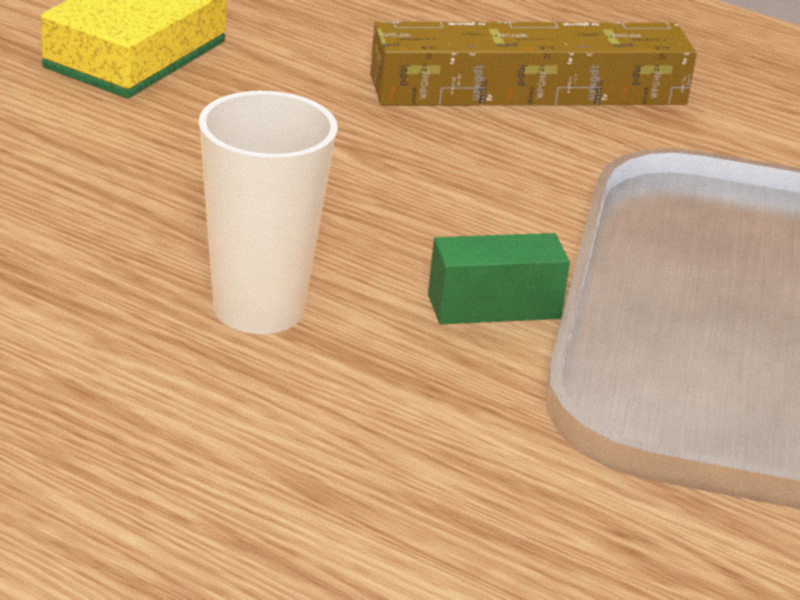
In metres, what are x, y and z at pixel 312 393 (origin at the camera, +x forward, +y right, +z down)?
(0.931, -0.042, 0.045)

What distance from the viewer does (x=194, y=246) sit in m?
1.03

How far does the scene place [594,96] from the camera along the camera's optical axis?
3.953ft

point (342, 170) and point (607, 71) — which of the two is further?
point (607, 71)

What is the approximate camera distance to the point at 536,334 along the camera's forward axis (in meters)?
0.99

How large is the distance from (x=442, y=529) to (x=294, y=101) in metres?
0.23

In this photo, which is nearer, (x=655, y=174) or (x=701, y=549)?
(x=701, y=549)

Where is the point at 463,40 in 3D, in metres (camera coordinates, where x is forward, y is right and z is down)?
(1.185, 0.039, -0.159)

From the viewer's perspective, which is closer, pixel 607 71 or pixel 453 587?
pixel 453 587

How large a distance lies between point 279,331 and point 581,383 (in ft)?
0.50

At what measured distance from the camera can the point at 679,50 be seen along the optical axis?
1.20 metres

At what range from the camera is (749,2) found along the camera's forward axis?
286.7cm

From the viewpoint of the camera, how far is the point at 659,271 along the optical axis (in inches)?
41.14

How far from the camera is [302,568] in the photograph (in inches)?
32.50

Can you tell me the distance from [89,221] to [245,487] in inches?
9.42

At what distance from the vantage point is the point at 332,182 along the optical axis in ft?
3.62

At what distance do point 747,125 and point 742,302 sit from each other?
0.21 metres

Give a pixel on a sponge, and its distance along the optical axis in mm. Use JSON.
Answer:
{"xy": [128, 40], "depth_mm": 1148}
